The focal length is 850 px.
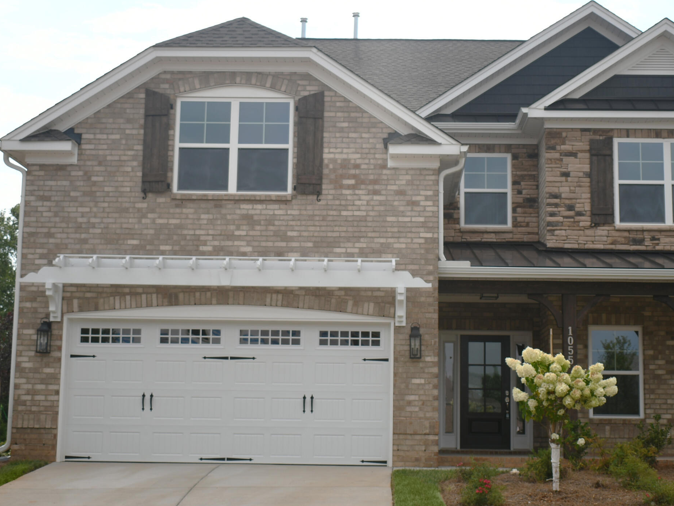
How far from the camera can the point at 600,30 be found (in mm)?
16736

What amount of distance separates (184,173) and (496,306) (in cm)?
623

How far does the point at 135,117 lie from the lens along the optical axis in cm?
1325

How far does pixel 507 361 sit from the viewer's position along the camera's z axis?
1008 cm

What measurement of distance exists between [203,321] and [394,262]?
3.01 metres

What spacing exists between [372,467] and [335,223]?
364 cm

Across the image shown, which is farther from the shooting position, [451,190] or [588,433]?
[451,190]

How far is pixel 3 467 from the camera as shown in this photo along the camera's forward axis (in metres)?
12.1

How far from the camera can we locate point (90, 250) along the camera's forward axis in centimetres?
1299

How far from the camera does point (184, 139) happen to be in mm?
13241

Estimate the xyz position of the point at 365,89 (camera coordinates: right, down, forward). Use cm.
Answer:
(44, -250, 1291)

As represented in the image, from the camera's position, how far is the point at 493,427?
15.4 m

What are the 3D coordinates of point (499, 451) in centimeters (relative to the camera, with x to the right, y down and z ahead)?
(294, 357, 1523)

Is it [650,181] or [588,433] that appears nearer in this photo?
[588,433]

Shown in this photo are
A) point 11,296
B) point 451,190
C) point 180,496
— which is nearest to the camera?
point 180,496

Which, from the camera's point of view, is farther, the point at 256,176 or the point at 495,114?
the point at 495,114

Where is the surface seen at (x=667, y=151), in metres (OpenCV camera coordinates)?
(5.95, -1.83, 14.92)

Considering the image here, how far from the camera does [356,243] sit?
1284cm

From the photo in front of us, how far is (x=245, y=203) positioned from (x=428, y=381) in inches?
151

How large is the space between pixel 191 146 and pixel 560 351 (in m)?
7.02

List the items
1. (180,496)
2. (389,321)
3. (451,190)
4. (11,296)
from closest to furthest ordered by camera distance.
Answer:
(180,496), (389,321), (451,190), (11,296)

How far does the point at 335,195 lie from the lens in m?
12.9

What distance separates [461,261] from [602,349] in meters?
3.45
